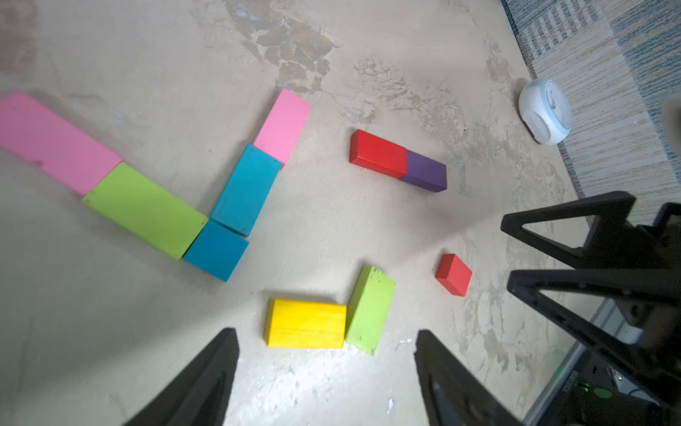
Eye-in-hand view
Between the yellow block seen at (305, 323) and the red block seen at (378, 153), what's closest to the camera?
The nearer one is the yellow block.

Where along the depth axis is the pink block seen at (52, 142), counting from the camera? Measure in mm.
Roughly 131 mm.

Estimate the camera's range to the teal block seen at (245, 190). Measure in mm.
Roughly 172 mm from the viewpoint.

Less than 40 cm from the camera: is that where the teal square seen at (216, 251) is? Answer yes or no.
yes

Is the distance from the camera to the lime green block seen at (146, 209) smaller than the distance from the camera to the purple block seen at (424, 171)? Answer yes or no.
yes

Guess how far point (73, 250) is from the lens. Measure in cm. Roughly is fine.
Point (73, 250) sits about 14 cm away.

